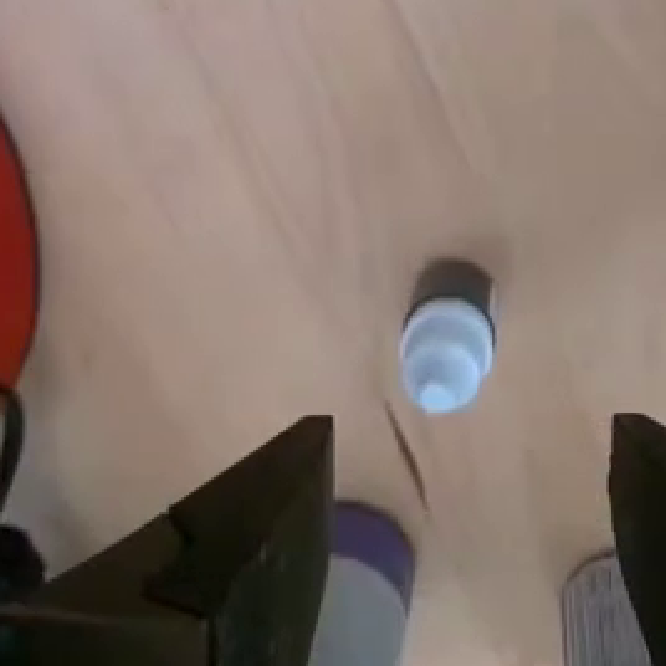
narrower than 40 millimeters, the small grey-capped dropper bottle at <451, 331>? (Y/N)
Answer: Y
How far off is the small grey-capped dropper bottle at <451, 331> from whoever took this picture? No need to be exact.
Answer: 0.15 meters
